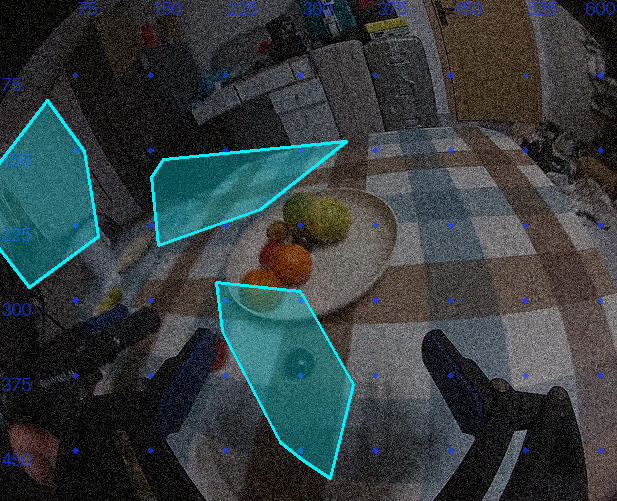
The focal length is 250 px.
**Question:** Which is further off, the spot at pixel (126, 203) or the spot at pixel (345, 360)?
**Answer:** spot at pixel (126, 203)

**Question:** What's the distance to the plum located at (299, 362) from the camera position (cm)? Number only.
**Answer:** 18.4

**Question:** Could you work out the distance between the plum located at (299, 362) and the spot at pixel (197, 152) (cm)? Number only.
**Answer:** 212.3

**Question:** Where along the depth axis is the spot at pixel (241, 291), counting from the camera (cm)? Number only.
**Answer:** 23.7

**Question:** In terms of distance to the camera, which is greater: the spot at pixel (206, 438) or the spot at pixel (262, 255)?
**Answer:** spot at pixel (262, 255)

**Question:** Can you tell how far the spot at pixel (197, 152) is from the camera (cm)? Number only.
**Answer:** 184.3

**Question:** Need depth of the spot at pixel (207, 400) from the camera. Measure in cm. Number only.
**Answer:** 20.0

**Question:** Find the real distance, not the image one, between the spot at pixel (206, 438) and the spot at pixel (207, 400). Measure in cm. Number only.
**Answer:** 4.2

